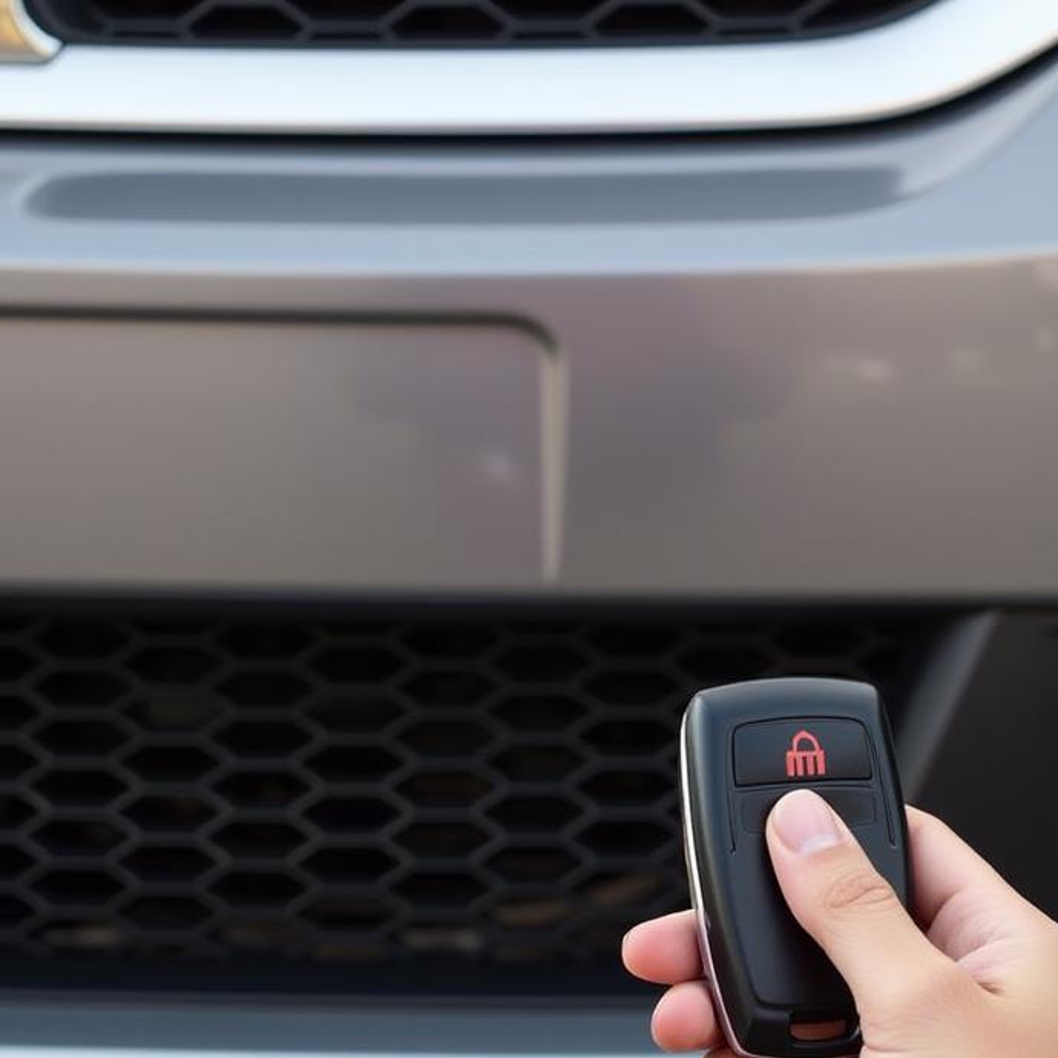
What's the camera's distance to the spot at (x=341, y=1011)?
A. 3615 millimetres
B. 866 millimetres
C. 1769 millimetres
B

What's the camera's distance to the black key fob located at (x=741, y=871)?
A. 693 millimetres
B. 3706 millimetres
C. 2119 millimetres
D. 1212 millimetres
A

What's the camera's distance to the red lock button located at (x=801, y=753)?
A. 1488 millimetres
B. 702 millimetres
B

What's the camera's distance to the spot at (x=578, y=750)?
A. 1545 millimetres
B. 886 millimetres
B

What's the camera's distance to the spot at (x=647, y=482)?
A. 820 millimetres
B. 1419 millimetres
A

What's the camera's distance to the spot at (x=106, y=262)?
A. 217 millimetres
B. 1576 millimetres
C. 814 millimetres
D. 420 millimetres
C

